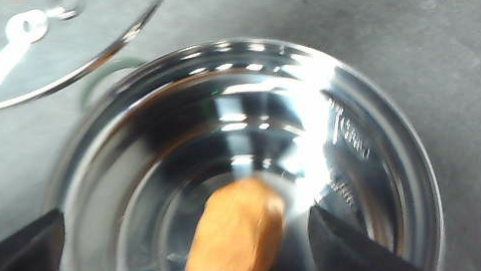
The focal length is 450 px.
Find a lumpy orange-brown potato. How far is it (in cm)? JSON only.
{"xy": [240, 225], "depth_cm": 29.1}
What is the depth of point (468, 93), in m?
0.407
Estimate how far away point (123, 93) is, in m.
0.327
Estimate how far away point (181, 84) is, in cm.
33.6
